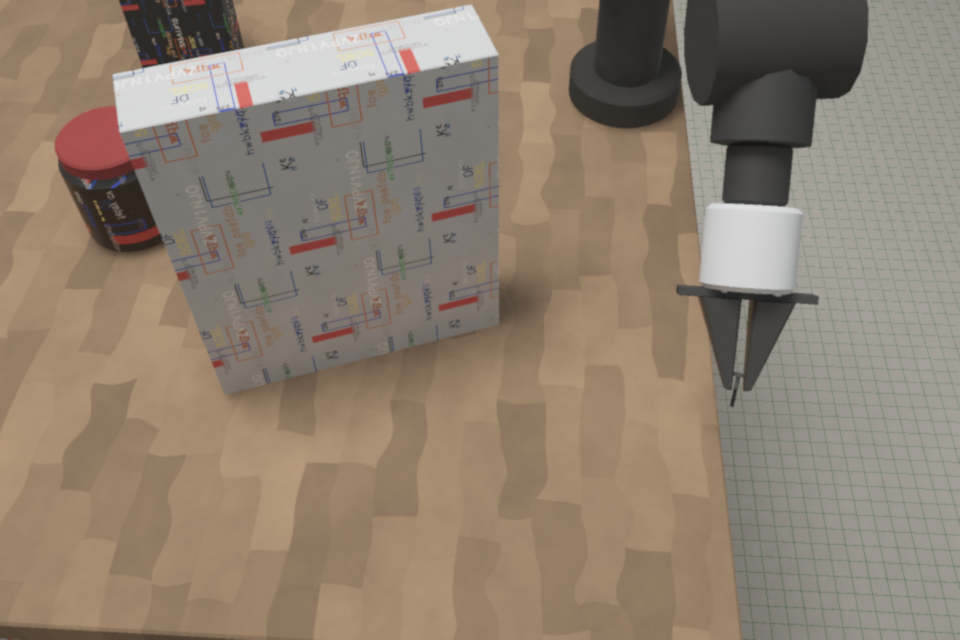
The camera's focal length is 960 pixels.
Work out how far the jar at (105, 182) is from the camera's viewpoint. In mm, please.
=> Approximately 790 millimeters.
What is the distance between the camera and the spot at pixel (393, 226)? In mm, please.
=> Approximately 675 millimeters.
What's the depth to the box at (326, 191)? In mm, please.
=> Approximately 631 millimeters.
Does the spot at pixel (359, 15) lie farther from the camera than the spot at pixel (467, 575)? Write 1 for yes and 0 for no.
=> 1
